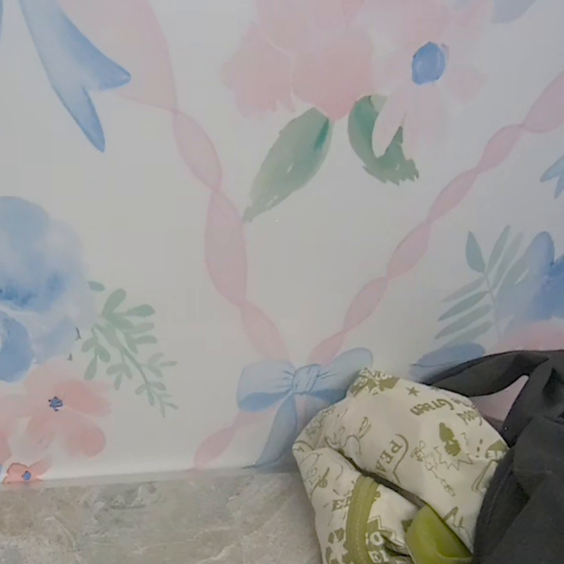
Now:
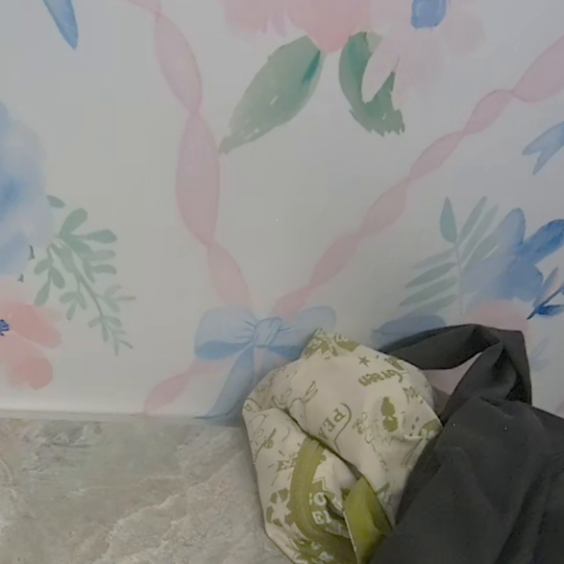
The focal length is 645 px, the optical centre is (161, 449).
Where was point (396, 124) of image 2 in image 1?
[410, 172]
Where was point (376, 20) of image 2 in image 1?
[378, 84]
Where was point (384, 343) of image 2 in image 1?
[425, 376]
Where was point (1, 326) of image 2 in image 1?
[55, 402]
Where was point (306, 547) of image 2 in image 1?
out of view
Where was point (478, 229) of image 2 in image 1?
[505, 256]
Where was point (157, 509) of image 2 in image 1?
[214, 561]
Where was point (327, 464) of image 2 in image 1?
[382, 500]
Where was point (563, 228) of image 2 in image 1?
out of view
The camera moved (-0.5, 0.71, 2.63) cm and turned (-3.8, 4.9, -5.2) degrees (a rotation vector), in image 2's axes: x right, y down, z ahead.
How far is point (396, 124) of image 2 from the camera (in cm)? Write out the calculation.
In image 1: (410, 172)
Lens distortion: small, but non-square pixels can throw off triangulation
Depth by eye ≈ 50.7 cm
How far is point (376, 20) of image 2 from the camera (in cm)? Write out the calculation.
In image 1: (378, 84)
Lens distortion: small, but non-square pixels can throw off triangulation
Depth by eye ≈ 45.3 cm
